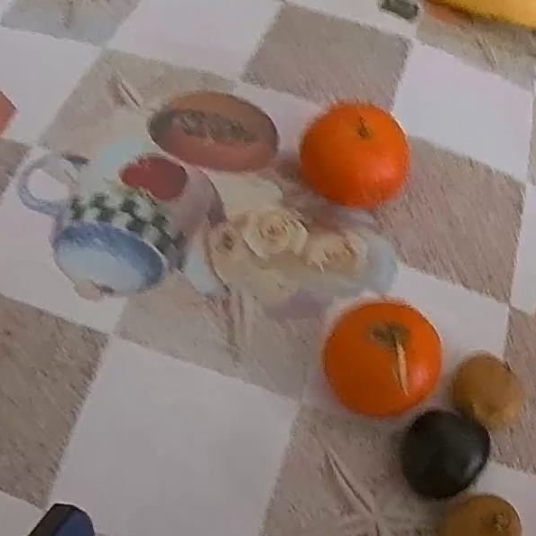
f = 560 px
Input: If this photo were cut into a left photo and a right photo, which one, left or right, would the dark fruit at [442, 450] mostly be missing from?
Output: Left.
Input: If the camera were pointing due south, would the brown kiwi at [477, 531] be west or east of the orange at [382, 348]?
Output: West.
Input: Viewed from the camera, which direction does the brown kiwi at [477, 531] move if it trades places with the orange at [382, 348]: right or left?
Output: Left.
